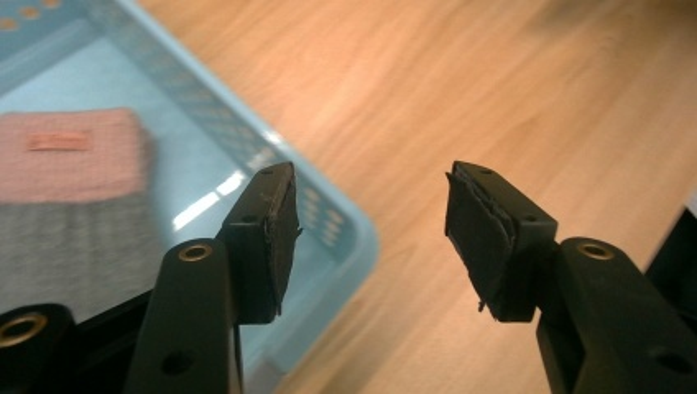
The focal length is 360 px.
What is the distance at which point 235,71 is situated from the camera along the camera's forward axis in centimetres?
26.4

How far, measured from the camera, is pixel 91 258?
0.624 feet

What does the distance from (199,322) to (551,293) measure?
0.222 feet

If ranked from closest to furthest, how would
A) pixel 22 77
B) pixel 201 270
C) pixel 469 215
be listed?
pixel 201 270
pixel 469 215
pixel 22 77

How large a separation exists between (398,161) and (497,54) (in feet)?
0.432

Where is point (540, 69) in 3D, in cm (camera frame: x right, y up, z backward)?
(15.6, 10.4, -28.9)

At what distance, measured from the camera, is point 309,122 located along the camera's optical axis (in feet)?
0.837

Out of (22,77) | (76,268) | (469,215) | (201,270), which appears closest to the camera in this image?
(201,270)

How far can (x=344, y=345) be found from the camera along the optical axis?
210 millimetres

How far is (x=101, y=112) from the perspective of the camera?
0.674 ft

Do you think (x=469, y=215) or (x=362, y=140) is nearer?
(x=469, y=215)

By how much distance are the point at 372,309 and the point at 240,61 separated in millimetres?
202

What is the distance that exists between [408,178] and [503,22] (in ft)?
0.567

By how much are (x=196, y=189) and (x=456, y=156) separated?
18.0cm

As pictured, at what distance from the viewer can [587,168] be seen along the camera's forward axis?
0.866 feet

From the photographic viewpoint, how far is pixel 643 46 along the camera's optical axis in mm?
309

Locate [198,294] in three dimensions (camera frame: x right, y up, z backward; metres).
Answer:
(-0.026, -0.017, -0.061)

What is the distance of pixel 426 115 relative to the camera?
266 millimetres

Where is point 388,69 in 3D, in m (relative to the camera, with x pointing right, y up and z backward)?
(0.031, 0.099, -0.276)

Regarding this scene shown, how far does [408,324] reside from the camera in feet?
0.713

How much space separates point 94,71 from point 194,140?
9.2 centimetres

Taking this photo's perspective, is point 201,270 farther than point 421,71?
No
